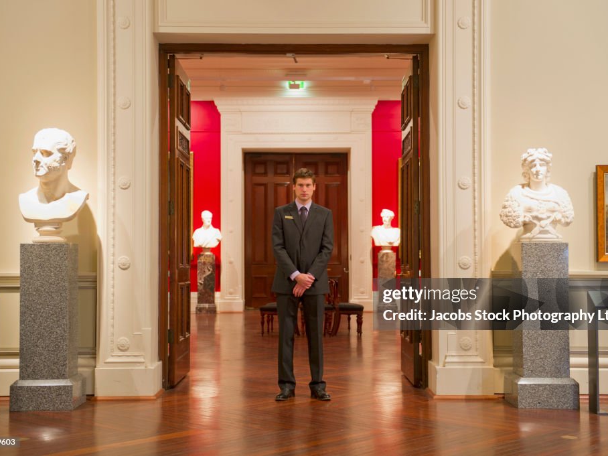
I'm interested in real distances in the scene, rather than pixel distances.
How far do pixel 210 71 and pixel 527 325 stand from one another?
28.8ft

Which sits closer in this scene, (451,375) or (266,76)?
(451,375)

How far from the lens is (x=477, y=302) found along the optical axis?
5.61m

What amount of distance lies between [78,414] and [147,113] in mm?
2441

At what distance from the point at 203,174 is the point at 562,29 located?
949 cm

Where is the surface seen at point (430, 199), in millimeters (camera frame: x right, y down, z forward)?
(1107, -245, 5887)

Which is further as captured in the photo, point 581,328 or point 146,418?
point 581,328

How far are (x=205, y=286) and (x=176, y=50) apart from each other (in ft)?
27.0

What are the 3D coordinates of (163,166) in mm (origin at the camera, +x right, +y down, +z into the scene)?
(-1230, -540, 5926)

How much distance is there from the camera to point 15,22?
19.0 feet

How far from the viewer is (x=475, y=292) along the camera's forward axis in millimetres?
5601

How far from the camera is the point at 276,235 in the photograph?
5.52 metres

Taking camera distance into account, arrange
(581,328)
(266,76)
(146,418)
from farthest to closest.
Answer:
(266,76) > (581,328) > (146,418)

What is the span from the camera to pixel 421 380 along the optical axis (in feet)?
19.6

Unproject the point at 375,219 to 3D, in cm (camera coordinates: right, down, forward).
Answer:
(149, -17, 1394)

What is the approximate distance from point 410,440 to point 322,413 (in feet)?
2.99

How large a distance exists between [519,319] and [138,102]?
11.6 feet

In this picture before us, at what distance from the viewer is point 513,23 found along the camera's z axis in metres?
5.77

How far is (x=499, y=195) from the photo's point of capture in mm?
5737

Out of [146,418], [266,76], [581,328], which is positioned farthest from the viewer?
[266,76]

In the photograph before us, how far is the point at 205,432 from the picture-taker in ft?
14.5

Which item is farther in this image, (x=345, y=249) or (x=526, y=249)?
(x=345, y=249)

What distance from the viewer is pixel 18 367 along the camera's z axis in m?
5.74
